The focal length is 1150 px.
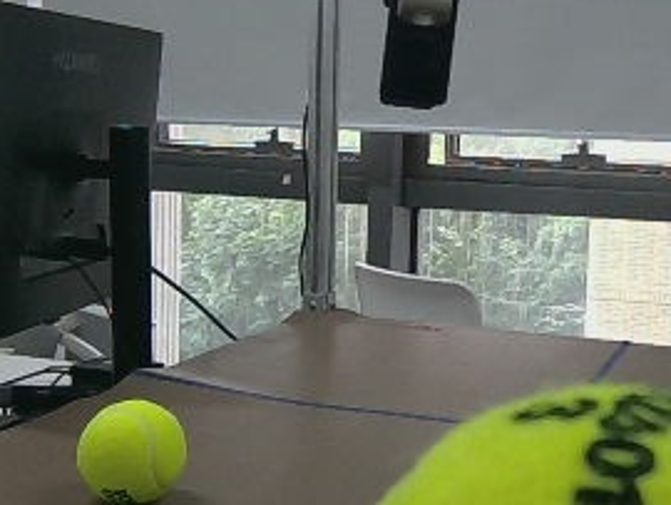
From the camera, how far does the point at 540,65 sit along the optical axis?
251.0 cm

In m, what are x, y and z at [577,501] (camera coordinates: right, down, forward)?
(0.030, 0.030, 0.139)

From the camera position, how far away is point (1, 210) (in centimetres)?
111.7

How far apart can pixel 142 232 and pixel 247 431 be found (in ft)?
1.188

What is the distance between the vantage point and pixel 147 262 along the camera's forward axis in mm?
1252

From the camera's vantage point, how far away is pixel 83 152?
126.0 centimetres

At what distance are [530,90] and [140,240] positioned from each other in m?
1.482

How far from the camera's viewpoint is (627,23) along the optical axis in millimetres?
2430

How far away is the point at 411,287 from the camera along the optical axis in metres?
2.190

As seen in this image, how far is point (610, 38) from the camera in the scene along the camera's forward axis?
8.030 feet

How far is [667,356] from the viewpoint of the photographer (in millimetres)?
1226

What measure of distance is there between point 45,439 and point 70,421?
4.5 cm

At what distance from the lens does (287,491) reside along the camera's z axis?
0.812m

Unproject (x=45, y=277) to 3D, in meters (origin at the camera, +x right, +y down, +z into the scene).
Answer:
(-0.290, 0.024, 1.211)

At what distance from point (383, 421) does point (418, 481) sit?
83.7cm

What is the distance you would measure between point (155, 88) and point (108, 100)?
116 millimetres

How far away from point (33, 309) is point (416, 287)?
1.085 m

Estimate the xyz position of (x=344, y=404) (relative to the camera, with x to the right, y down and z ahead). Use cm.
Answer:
(0.9, 13.4, 103.1)
